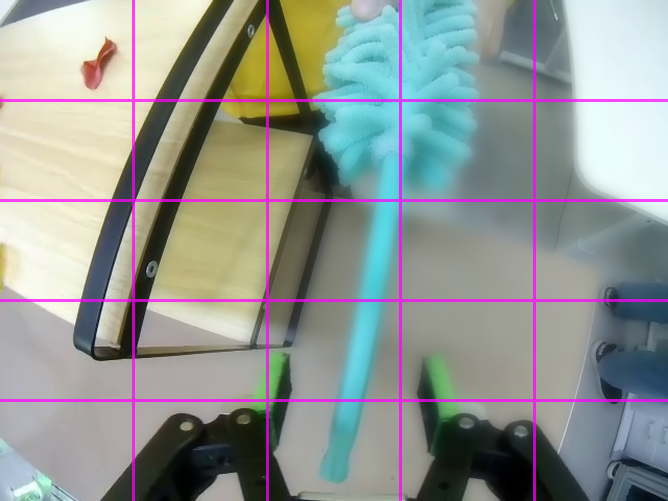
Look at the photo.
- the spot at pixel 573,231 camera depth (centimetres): 115
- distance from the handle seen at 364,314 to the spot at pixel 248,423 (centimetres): 6
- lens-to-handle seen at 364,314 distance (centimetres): 14
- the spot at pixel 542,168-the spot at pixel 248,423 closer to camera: spot at pixel 248,423
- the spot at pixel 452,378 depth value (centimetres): 42
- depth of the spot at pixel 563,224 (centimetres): 116
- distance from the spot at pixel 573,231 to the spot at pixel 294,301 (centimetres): 114
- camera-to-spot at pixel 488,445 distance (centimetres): 10
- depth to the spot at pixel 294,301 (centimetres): 48
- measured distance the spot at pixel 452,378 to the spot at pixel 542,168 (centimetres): 113
